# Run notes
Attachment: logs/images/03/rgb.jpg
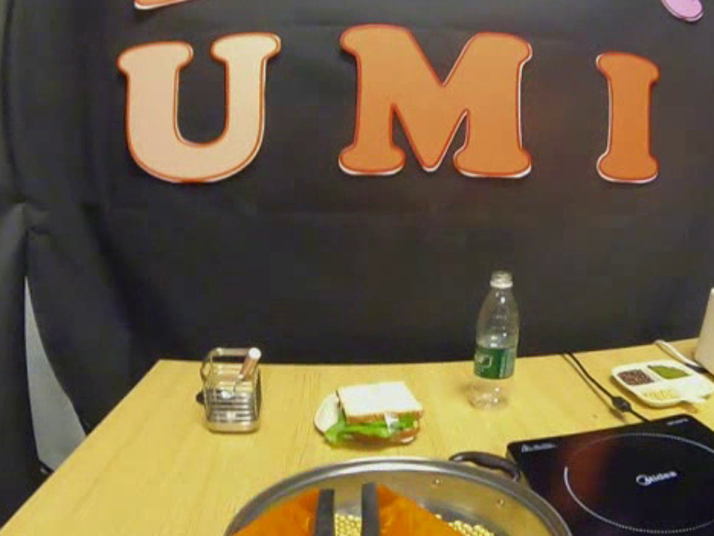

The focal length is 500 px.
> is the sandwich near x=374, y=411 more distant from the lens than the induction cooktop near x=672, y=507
yes
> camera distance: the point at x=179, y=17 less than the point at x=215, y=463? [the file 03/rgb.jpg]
no
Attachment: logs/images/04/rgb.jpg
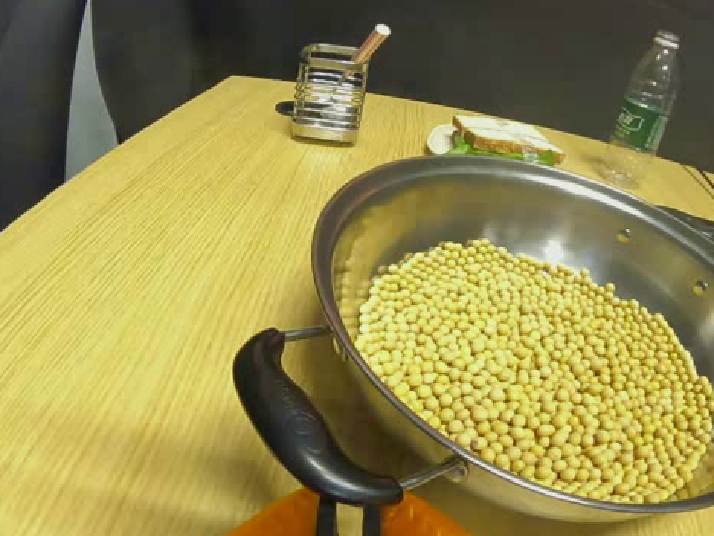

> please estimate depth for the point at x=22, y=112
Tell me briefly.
0.587 m, roughly.
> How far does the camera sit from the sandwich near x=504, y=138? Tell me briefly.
0.475 m from the camera.
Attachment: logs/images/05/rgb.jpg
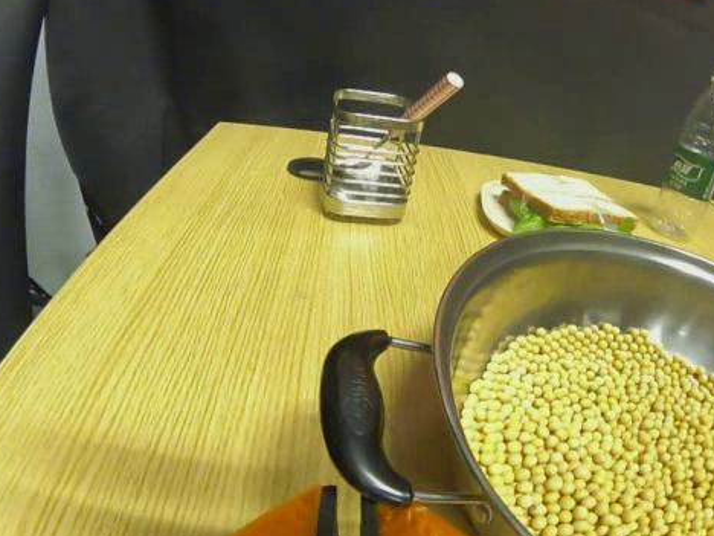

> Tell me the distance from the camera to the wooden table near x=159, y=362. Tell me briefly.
Approximately 0.241 m.
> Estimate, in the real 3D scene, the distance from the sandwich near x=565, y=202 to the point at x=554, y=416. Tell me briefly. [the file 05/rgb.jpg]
The distance is about 0.252 m.
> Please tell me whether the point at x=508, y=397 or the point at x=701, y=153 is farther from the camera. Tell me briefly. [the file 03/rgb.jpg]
That would be the point at x=701, y=153.
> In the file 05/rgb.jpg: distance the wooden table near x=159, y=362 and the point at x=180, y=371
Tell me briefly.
approx 0.014 m
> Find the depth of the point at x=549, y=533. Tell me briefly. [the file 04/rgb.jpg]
Depth: 0.174 m.
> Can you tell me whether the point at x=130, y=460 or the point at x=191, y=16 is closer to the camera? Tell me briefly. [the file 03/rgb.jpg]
The point at x=130, y=460 is closer to the camera.
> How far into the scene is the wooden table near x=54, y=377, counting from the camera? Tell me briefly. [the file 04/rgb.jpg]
About 0.206 m.
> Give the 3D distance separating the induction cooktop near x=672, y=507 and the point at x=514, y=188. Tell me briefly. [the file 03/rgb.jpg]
Just about 0.678 m.
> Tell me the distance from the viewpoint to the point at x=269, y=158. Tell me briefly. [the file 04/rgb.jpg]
0.462 m from the camera.
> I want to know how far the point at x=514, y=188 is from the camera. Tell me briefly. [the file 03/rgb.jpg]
Roughly 0.862 m.
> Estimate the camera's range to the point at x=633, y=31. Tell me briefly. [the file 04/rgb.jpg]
The camera is 0.625 m from the point at x=633, y=31.
